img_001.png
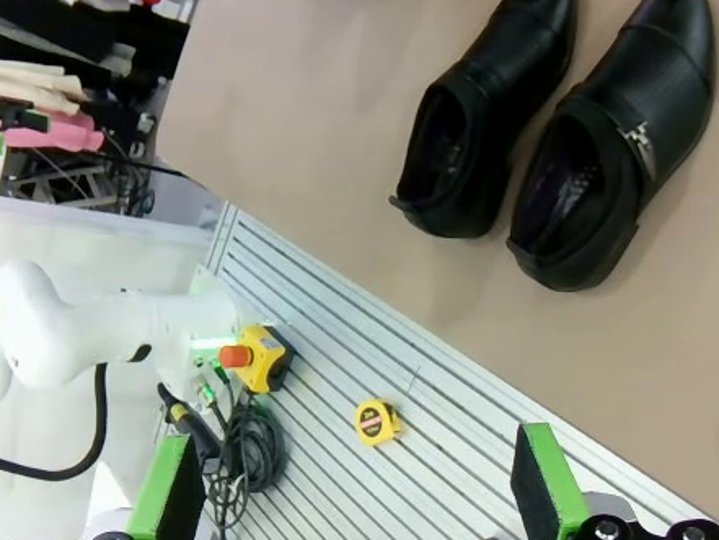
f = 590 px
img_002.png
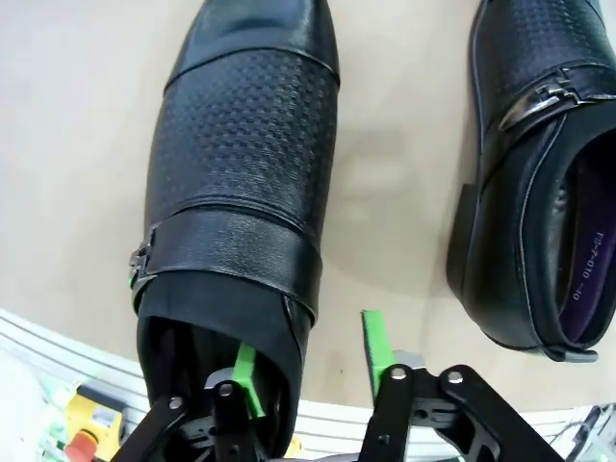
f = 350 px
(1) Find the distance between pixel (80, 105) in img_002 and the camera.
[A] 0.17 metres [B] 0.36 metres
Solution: [A] 0.17 metres
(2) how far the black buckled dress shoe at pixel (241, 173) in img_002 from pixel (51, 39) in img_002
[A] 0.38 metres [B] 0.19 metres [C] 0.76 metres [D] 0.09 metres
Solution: [B] 0.19 metres
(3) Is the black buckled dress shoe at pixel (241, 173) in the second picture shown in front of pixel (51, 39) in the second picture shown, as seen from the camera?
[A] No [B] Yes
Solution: [B] Yes
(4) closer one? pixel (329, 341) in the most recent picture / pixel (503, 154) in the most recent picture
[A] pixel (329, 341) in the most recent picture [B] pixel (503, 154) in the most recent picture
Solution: [B] pixel (503, 154) in the most recent picture
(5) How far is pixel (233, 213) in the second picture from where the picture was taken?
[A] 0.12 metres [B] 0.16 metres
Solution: [A] 0.12 metres
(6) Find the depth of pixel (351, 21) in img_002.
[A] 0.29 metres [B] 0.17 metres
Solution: [B] 0.17 metres
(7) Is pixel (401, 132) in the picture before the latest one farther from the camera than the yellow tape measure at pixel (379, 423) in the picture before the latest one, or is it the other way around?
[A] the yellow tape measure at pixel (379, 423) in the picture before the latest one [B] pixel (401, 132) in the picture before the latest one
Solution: [A] the yellow tape measure at pixel (379, 423) in the picture before the latest one
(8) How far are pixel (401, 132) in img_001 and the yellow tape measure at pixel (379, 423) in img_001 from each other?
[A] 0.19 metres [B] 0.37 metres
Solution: [B] 0.37 metres
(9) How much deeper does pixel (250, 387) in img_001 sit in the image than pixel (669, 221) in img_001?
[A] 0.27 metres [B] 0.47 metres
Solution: [B] 0.47 metres
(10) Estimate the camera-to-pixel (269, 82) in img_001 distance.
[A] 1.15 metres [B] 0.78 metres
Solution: [B] 0.78 metres
